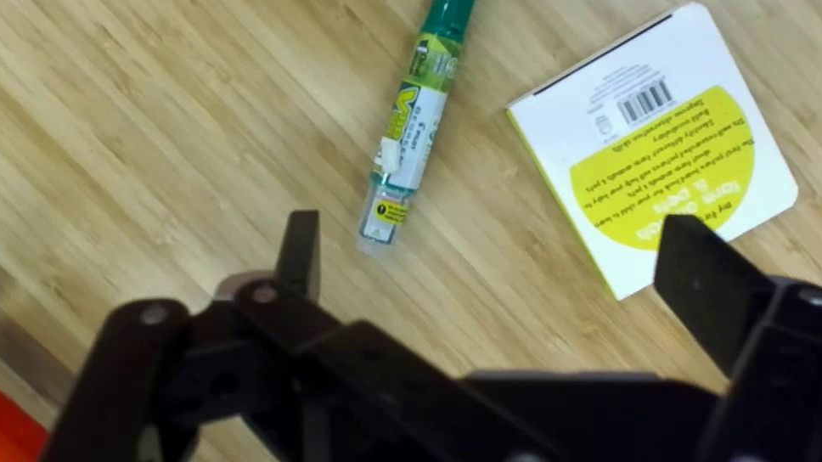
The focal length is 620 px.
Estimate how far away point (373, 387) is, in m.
0.085
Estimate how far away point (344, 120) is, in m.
0.283
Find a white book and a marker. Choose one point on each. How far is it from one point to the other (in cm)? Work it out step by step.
White book: pixel (648, 96), depth ≈ 26.5 cm
Marker: pixel (418, 105), depth ≈ 26.0 cm
Difference in the image plane ≈ 9.8 cm
Depth difference = 26.5 − 26.0 = 0.5 cm
Distance = √(difference in the image plane² + depth difference²) = √(9.8² + 0.5²) = 9.8 cm
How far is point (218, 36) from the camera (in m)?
0.279
